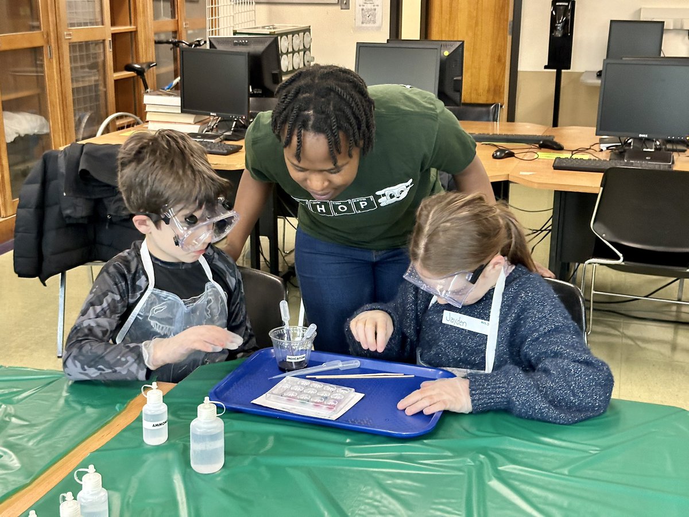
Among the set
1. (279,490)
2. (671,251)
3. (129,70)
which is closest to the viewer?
(279,490)

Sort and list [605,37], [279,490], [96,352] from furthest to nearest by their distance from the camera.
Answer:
[605,37] > [96,352] > [279,490]

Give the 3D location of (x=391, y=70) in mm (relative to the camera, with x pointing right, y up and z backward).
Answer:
(237, 940, -3805)

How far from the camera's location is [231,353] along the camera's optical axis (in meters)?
1.68

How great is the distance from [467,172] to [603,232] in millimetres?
1246

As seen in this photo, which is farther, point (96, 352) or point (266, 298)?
point (266, 298)

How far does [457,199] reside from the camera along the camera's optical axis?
1.51 m

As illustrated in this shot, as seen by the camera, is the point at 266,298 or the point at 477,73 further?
the point at 477,73

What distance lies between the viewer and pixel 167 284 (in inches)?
64.2

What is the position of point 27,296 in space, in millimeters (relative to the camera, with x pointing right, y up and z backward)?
(-1539, -185, -3682)

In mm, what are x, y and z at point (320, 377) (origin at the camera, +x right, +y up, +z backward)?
(-46, -222, -1421)

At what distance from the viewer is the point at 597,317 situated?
3477mm

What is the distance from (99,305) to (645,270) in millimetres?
2067

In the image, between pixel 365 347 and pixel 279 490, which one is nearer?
pixel 279 490

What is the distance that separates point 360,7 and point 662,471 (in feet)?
18.5

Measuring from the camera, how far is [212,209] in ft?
5.22

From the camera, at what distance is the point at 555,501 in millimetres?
1064

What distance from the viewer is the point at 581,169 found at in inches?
120

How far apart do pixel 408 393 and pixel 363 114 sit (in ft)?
1.80

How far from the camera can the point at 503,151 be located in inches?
130

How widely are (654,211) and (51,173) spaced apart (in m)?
2.17

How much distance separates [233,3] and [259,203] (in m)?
4.74

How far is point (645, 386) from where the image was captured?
9.29 feet
